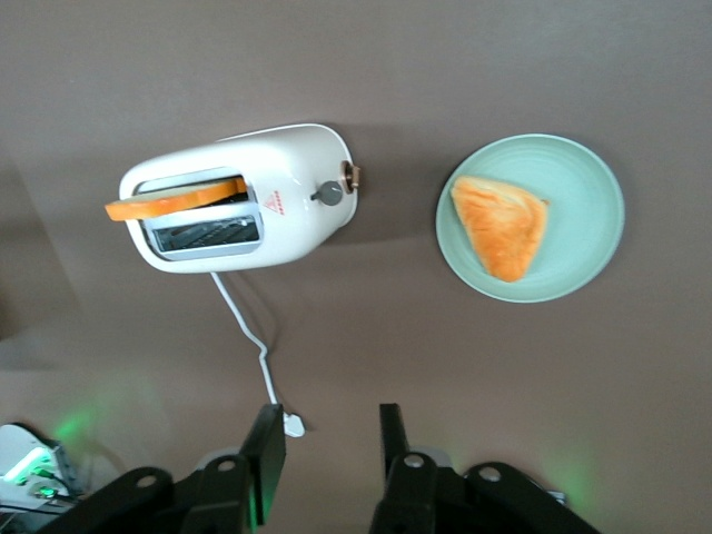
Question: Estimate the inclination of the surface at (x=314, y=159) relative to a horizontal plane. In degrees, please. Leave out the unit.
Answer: 89

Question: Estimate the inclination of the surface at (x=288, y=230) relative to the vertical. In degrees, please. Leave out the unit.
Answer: 76

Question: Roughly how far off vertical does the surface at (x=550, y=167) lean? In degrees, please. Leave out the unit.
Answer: 87

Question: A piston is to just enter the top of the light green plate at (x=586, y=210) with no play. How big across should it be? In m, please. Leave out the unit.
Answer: 0.191

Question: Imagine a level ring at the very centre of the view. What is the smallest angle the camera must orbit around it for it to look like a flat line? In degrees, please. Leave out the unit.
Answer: 63

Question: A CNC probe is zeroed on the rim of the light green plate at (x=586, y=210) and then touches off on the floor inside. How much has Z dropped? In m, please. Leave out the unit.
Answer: 0.012

